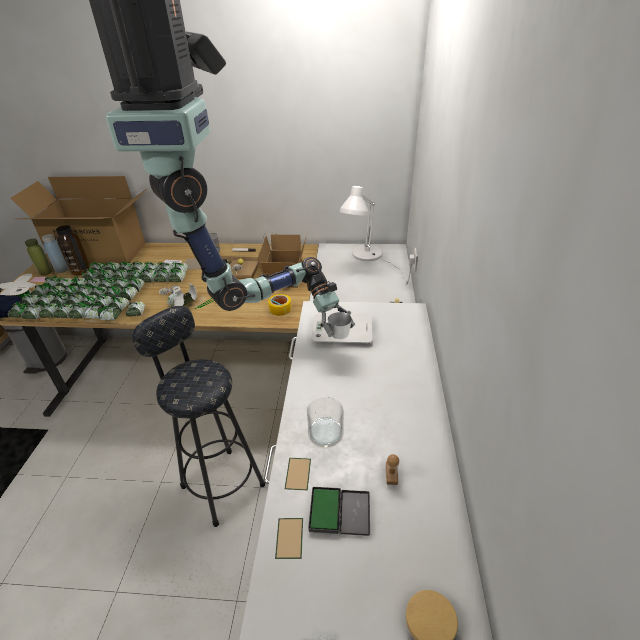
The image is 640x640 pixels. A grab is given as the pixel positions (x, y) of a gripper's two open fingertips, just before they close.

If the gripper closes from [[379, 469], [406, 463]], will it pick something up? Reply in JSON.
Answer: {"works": true}

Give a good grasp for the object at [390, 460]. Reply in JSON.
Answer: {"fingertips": [[382, 464], [402, 466]]}

